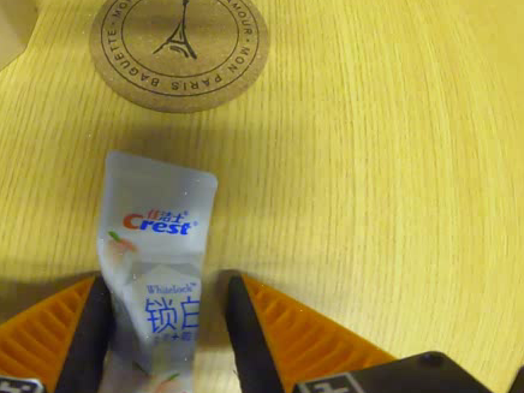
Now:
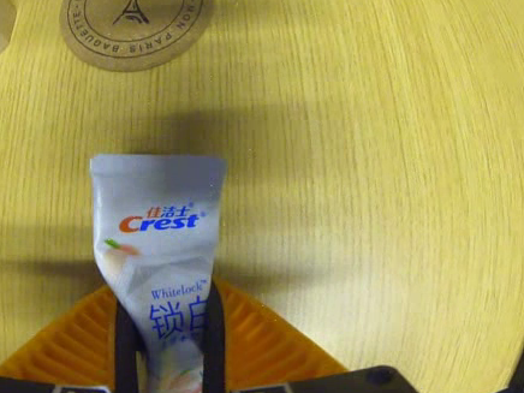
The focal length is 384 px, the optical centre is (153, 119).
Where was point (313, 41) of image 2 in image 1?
[363, 104]
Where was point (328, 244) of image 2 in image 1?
[354, 321]
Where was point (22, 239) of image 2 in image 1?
[10, 288]
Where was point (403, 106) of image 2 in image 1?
[441, 182]
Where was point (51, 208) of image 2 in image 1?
[51, 257]
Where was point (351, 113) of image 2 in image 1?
[395, 186]
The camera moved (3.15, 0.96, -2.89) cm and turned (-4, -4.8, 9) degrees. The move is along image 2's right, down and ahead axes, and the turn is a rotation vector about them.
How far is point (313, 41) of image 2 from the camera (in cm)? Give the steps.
Same point in image 1: (363, 104)
Lens distortion: too large to triangulate
Depth ~ 19.2 cm
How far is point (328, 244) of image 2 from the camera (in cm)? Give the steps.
Same point in image 1: (354, 321)
Lens distortion: too large to triangulate
Depth ~ 15.7 cm
